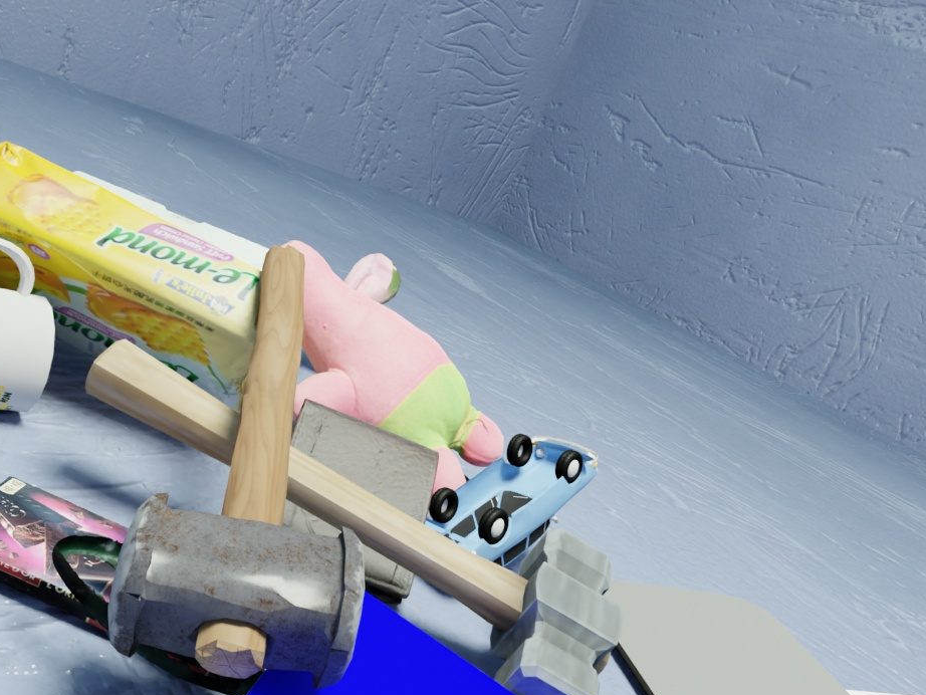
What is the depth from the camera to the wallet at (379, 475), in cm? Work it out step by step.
Opposite edges: (402, 437), (368, 591)
True span across the line of sight ≈ 9.9 cm
Span in pixels = √((402 − 368)² + (591 − 437)²) = 158 px
Focal length ≈ 920 px
Distance = focal length × true span ÷ span in pixels = 920 × 9.9 ÷ 158 = 57.6 cm
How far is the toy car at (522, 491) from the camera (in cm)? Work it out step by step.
Opposite edges: (558, 439), (462, 546)
True span across the line of sight ≈ 9.9 cm
Span in pixels = √((558 − 462)² + (546 − 439)²) = 144 px
Distance = focal length × true span ÷ span in pixels = 920 × 9.9 ÷ 144 = 63.2 cm
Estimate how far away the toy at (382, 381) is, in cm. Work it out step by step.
Opposite edges: (289, 241), (451, 489)
True span across the line of sight ≈ 22.6 cm
Span in pixels = √((451 − 289)² + (489 − 241)²) = 296 px
Distance = focal length × true span ÷ span in pixels = 920 × 22.6 ÷ 296 = 70.2 cm
